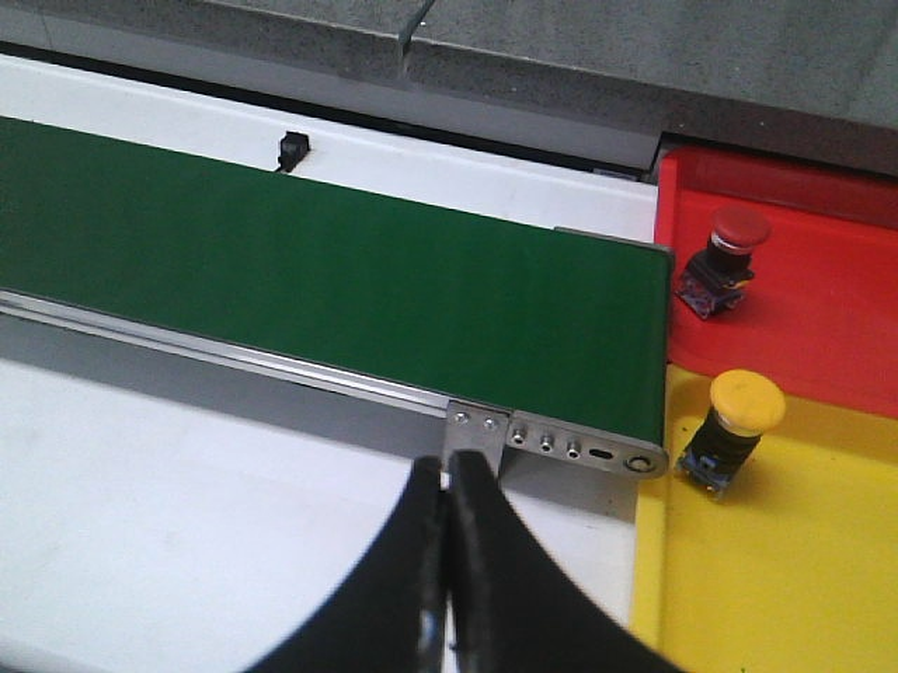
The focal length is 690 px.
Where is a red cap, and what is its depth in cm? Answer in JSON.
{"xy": [740, 225], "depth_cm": 45.0}
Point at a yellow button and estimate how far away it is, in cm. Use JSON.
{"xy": [749, 403], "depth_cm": 35.4}
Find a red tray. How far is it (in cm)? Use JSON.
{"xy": [815, 323], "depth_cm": 49.9}
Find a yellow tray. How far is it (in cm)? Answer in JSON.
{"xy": [772, 578], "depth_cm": 36.9}
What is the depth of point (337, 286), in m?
0.405
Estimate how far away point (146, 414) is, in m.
0.423
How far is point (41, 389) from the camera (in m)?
0.432
